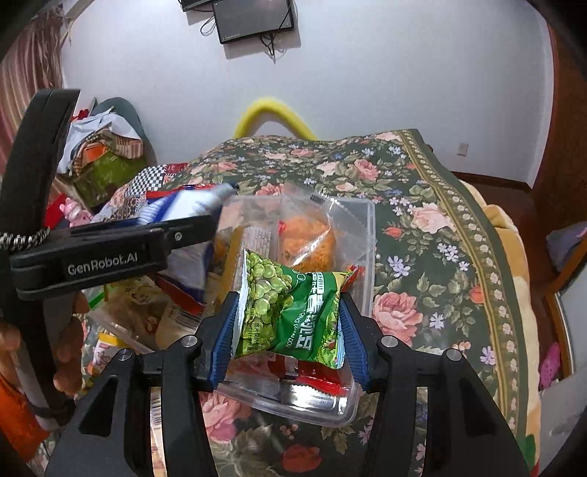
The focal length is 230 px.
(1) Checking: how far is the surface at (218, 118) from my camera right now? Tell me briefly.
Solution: The surface at (218, 118) lies at roughly 118.7 cm from the camera.
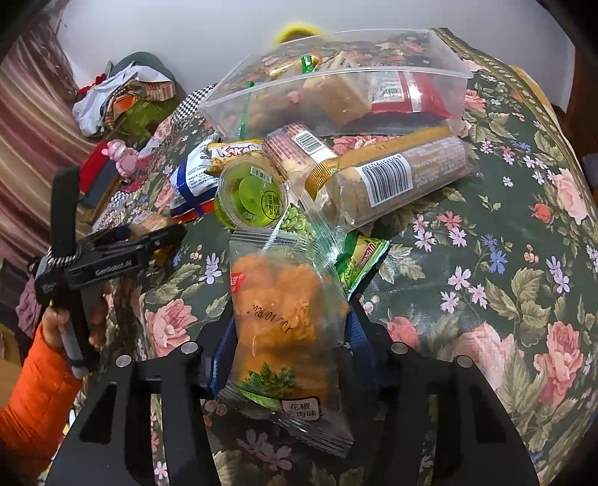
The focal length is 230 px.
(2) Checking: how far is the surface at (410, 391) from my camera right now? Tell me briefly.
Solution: The surface at (410, 391) lies at roughly 5.2 cm from the camera.
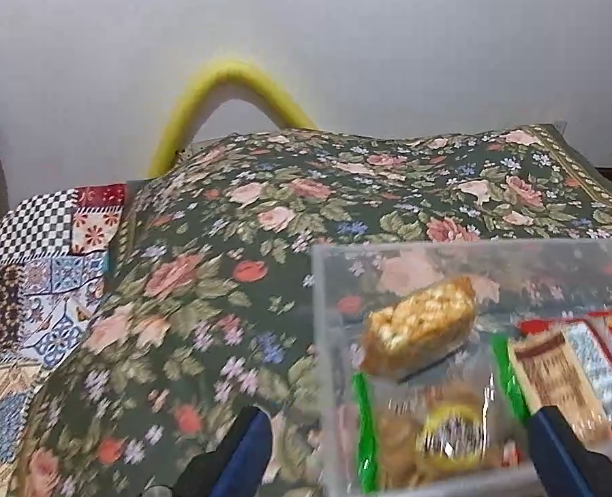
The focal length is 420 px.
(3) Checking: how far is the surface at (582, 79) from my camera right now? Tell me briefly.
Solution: The surface at (582, 79) lies at roughly 132.4 cm from the camera.
